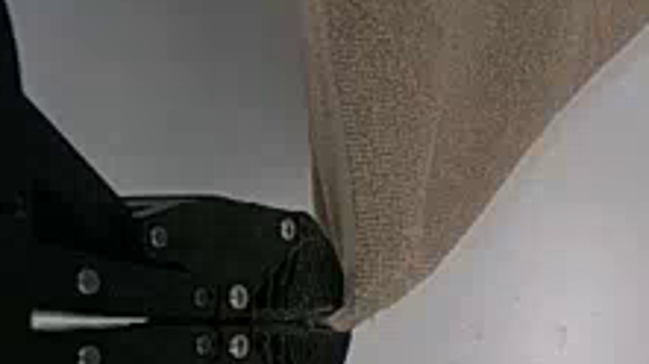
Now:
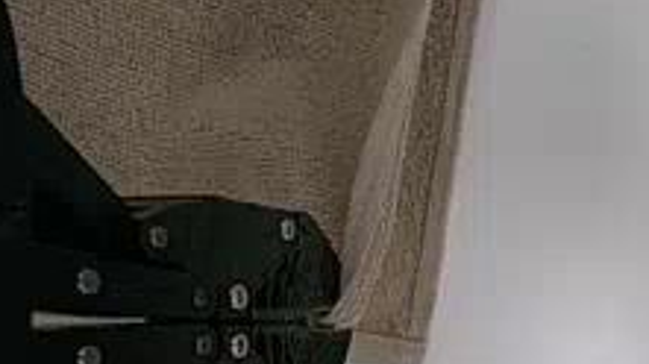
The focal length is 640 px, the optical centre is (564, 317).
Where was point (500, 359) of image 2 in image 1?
out of view
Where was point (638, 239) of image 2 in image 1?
out of view
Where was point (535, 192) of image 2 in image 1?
out of view
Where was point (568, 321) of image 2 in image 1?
out of view
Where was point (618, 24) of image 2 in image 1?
out of view
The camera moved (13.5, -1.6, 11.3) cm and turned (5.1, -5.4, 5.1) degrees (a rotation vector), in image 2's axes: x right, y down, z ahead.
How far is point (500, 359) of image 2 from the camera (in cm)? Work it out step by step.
Match in image 1: out of view, so can't triangulate
Depth ≈ 30.3 cm
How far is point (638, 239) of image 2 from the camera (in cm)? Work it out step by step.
Match in image 1: out of view, so can't triangulate
Depth ≈ 33.7 cm
